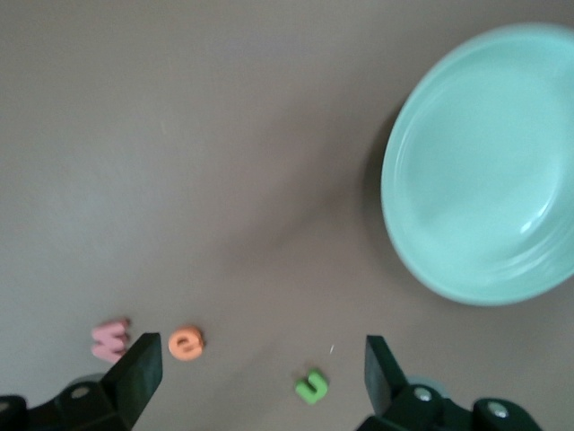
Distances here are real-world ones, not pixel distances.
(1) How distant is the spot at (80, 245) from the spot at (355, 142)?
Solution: about 222 mm
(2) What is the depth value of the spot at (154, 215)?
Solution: about 261 mm
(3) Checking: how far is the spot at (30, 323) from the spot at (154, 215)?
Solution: about 133 mm
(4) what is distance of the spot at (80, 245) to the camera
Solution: about 261 mm
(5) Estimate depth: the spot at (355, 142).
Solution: about 261 mm
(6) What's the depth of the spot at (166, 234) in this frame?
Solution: about 264 mm
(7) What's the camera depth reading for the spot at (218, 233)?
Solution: about 268 mm
